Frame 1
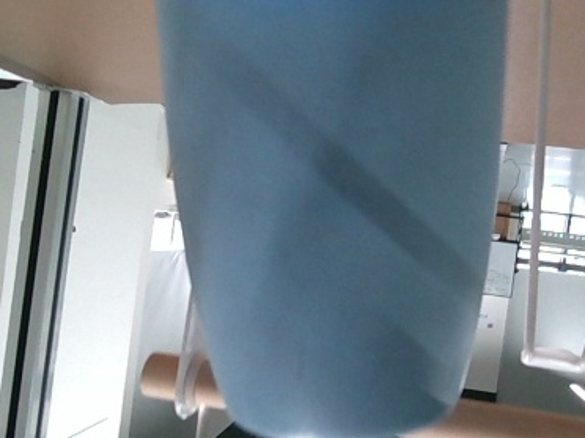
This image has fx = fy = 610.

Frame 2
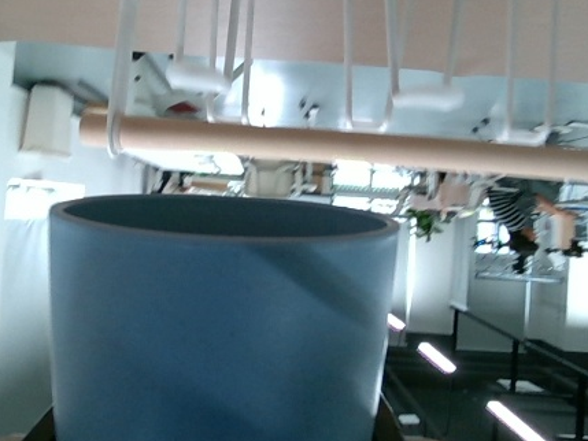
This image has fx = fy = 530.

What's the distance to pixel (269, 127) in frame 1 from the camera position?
About 4 inches
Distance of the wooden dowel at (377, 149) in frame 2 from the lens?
About 9 inches
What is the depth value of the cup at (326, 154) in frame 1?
About 4 inches
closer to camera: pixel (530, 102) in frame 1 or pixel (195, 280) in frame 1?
Pixel (195, 280) in frame 1
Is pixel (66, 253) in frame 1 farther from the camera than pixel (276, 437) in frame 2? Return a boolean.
True
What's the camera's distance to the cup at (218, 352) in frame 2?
About 4 inches
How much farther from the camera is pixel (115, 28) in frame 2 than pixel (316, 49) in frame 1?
19 inches
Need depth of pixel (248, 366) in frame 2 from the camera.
About 4 inches
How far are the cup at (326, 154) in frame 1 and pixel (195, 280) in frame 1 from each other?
About 2 inches
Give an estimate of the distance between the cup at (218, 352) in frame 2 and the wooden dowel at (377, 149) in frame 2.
About 6 inches
